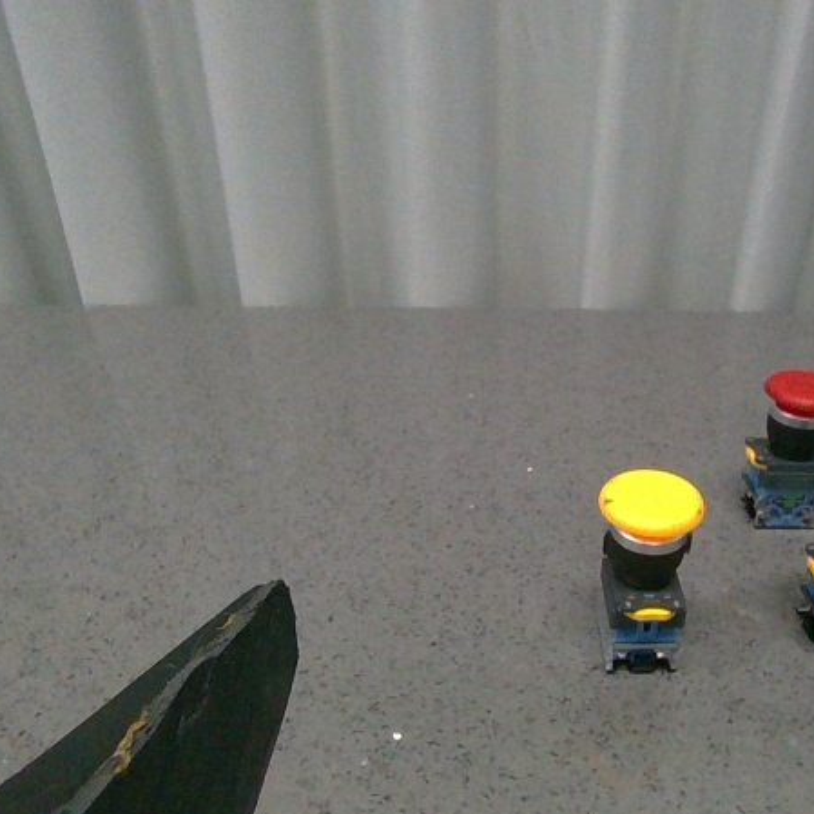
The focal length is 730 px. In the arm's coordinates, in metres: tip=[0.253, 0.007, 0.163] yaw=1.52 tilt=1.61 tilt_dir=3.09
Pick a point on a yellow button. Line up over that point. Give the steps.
Yellow button: pixel (648, 503)
Spot straight below the gripper: below the picture
Offset right in the picture ≈ 0.043 m
Offset up in the picture ≈ 0.144 m
Picture right, in the arm's axes = (cos(yaw), sin(yaw)) = (cos(1.52), sin(1.52)) = (0.051, 0.999)
Picture up, in the arm's axes = (-sin(yaw), cos(yaw)) = (-0.999, 0.051)
Move = offset right × picture right + offset up × picture up = 0.043 × (0.051, 0.999) + 0.144 × (-0.999, 0.051) = (-0.142, 0.050) m
Target = tip + move = (0.253, 0.007) + (-0.142, 0.050) = (0.111, 0.057) m
Length of the move = √((-0.142)² + 0.050²) = 0.151 m
Lined up before the move (within 0.02 m)? 0.151 ≥ 0.02, so no
